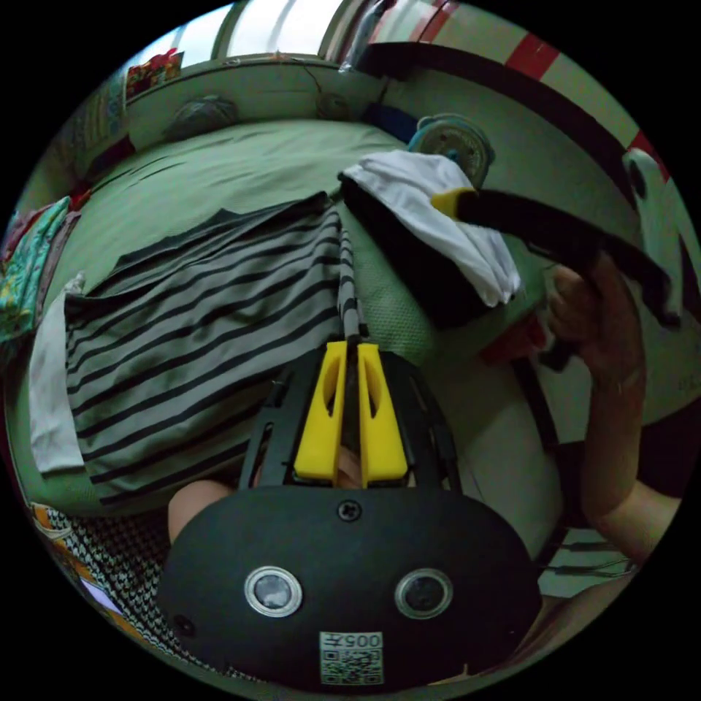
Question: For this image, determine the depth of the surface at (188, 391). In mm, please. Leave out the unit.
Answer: 220

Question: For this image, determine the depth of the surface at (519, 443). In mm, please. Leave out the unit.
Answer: 1051

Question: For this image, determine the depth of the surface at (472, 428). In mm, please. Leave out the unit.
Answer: 989

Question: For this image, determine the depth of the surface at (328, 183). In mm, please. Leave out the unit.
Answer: 453

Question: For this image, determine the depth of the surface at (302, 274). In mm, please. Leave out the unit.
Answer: 305

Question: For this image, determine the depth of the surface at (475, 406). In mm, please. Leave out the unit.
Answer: 1030

